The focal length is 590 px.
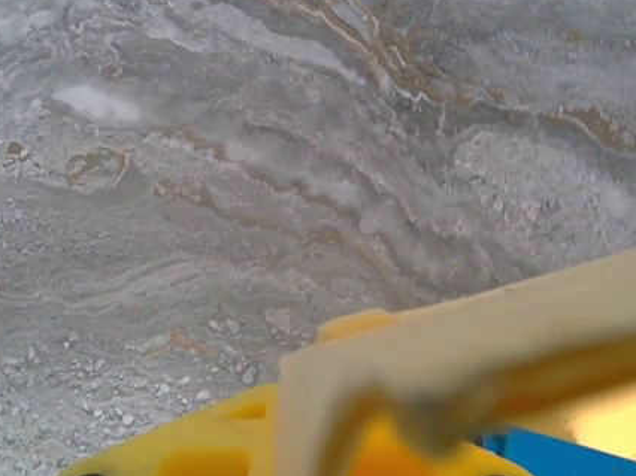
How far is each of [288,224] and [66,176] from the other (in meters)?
0.081

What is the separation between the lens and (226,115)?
0.714 ft

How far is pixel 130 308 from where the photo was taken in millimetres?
196

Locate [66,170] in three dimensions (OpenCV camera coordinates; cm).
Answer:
(-9.0, -2.4, 20.4)

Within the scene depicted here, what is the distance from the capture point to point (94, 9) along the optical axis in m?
0.221

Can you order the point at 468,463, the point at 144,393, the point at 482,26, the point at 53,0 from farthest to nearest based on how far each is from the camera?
the point at 482,26
the point at 53,0
the point at 144,393
the point at 468,463

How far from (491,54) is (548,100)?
0.030 meters

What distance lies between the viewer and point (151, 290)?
19.8cm

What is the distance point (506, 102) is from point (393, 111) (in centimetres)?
4.7

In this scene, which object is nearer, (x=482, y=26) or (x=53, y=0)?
(x=53, y=0)

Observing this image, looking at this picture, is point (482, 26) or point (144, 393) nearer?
point (144, 393)

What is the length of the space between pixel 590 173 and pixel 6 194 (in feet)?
0.717

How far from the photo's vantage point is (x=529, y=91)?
0.239 m

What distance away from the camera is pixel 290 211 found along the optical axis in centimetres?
21.2

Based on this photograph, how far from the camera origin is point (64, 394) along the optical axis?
7.32 inches

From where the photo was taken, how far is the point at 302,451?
70mm

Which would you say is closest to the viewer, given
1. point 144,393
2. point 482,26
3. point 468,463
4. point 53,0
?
point 468,463

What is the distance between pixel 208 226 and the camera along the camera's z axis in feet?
0.677

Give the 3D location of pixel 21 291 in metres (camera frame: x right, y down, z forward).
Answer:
(-0.099, 0.018, 0.192)

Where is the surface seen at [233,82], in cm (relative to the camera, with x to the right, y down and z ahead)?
(-3.3, -6.0, 22.1)

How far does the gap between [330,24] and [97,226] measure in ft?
0.398

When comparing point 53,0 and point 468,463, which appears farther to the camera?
point 53,0
